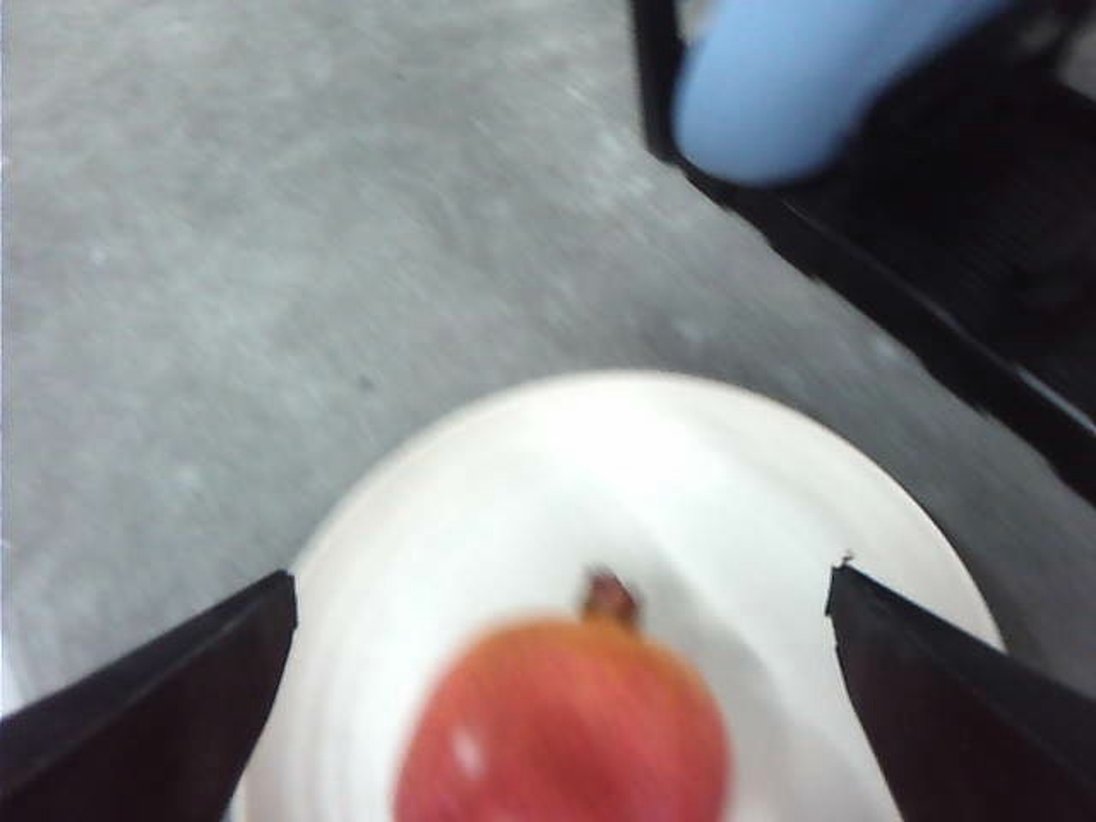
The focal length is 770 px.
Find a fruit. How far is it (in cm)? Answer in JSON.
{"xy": [565, 720], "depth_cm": 15.3}
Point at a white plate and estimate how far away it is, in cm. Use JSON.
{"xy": [725, 504], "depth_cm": 24.3}
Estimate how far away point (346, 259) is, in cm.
32.1
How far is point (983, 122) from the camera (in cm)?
26.6
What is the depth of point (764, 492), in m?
0.24
